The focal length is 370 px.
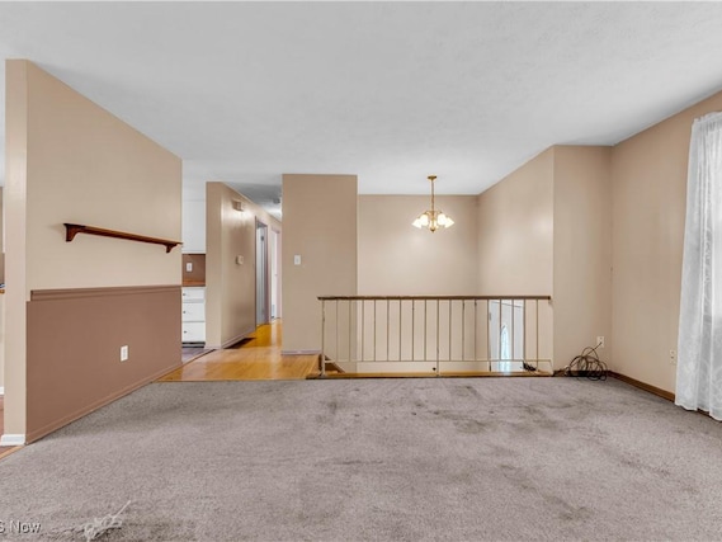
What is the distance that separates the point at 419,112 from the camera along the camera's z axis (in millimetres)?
3330

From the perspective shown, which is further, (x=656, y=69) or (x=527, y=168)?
(x=527, y=168)

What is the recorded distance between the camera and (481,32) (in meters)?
2.21

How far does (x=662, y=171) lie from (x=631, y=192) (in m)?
0.43

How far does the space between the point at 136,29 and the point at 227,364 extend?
12.2ft

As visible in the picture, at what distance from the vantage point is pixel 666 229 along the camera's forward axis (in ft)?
11.1

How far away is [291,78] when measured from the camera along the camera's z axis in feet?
9.13

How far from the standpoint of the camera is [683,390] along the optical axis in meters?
3.04

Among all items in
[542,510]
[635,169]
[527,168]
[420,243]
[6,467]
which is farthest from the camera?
[420,243]

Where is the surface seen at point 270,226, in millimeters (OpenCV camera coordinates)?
(-2256, -1123, 9437)

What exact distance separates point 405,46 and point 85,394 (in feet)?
12.0

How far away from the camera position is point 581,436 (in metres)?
2.59

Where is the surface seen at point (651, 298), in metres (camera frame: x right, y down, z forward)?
(2.91, 0.28, 3.58)

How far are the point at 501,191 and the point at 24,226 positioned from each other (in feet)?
18.6

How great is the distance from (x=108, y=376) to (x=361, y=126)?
10.9ft

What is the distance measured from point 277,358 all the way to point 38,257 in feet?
9.85

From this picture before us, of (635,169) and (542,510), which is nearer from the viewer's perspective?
(542,510)

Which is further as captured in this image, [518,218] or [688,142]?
[518,218]

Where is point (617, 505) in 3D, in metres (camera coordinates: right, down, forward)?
(1.29, 1.18, 1.80)

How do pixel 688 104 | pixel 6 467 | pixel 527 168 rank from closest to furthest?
pixel 6 467, pixel 688 104, pixel 527 168

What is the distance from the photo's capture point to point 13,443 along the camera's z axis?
263 cm

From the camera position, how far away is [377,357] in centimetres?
690

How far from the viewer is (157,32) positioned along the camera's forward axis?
2.27m
